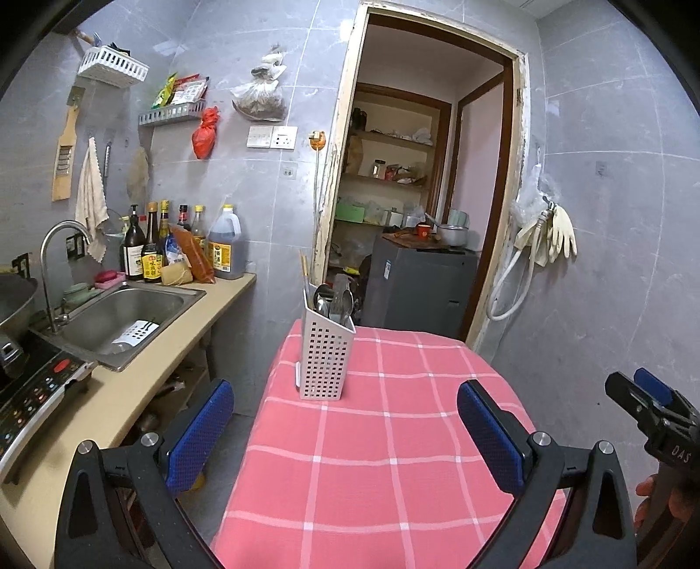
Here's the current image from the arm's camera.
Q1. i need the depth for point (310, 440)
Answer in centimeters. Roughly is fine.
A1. 34 cm, roughly.

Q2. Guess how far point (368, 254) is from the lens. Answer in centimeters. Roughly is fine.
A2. Estimated at 212 cm.

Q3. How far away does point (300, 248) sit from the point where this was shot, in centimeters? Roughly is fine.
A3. Roughly 93 cm from the viewpoint.

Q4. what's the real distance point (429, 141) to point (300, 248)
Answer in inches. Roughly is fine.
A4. Somewhere around 67 in.

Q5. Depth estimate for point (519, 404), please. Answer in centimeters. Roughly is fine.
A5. Maybe 43 cm.

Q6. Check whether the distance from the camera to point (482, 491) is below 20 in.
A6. yes

